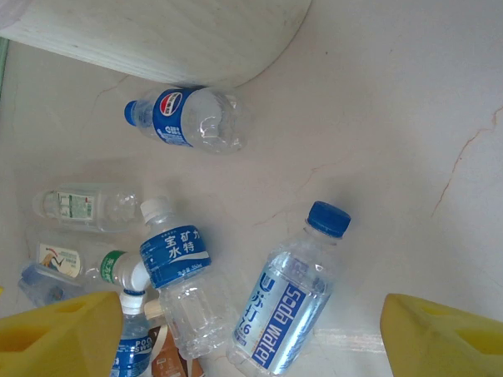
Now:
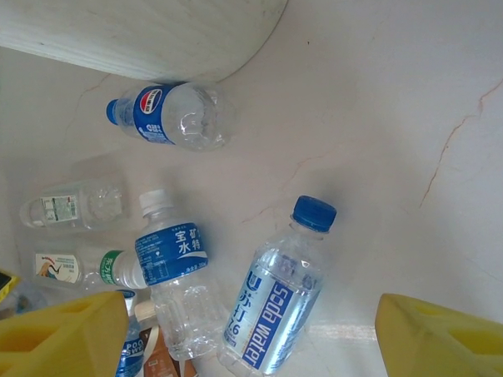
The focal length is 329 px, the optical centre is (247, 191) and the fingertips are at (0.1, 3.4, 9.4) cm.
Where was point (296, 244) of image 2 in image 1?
[309, 248]
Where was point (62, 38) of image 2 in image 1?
[96, 41]
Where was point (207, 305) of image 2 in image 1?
[216, 305]
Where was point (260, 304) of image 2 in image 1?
[272, 305]
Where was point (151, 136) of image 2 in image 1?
[169, 138]
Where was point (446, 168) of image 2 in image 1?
[459, 179]
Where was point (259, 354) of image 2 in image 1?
[269, 354]
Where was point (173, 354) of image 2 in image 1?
[182, 353]
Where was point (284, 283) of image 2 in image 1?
[297, 285]
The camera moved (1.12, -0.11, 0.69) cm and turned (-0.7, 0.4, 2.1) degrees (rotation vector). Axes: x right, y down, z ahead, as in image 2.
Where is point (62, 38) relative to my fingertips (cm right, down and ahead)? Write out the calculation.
In image 1: (96, 41)
Lens distortion: small
With the camera's turn undone = (96, 41) rotated by (0.7, -0.4, -2.1) degrees = (87, 41)
Parallax in x = 87 - 62 = 25 px
Pixels from centre = 87 - 247 = -160 px
Depth = (focal length * move right - pixels from centre * move ahead) / parallax = (329 * 1.12 - (-160) * 0.69) / 25 = (368.48 - (-110.4)) / 25 = 478.88 / 25 = 19.2 cm
Right of the camera ~ -11.0 cm
Down from the camera ~ -9.0 cm
Offset = (right, down, depth) - fingertips = (-11.0, -9.0, 19.2) - (0.1, 3.4, 9.4) = (-11.1, -12.4, 9.8) cm
Between the fingers? no
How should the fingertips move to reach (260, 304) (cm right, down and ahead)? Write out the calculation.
In image 1: (272, 305)
Lens distortion: small
With the camera's turn undone = (272, 305) rotated by (0.7, -0.4, -2.1) degrees = (274, 300)
Parallax in x = 274 - 260 = 14 px
Pixels from centre = 274 - 247 = 27 px
Depth = (focal length * move right - pixels from centre * move ahead) / parallax = (329 * 1.12 - 27 * 0.69) / 14 = (368.48 - 18.63) / 14 = 349.85 / 14 = 25.0 cm
Right of the camera = (x - centre x) * depth / focal length = (260 - 247) * 25.0 / 329 = 1.0 cm
Down from the camera = (y - centre y) * depth / focal length = (304 - 191) * 25.0 / 329 = 8.6 cm
Offset = (right, down, depth) - fingertips = (1.0, 8.6, 25.0) - (0.1, 3.4, 9.4) = (0.9, 5.2, 15.6) cm
Between the fingers? no
